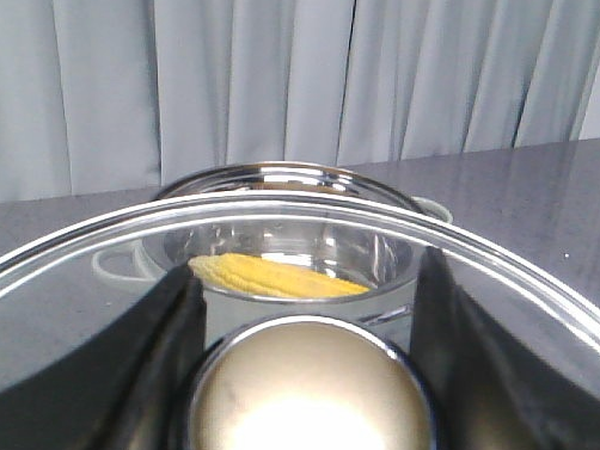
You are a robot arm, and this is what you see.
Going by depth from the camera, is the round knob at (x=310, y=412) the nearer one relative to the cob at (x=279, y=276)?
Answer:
yes
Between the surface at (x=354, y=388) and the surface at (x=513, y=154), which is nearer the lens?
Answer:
surface at (x=354, y=388)
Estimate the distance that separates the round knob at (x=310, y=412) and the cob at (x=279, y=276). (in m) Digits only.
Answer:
0.406
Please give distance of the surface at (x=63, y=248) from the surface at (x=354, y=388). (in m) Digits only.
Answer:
0.107
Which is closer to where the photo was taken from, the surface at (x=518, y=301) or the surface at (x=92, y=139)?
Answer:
surface at (x=518, y=301)
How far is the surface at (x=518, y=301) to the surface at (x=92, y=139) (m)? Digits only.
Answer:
0.690
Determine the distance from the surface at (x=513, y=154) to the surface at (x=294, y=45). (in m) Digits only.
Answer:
0.480
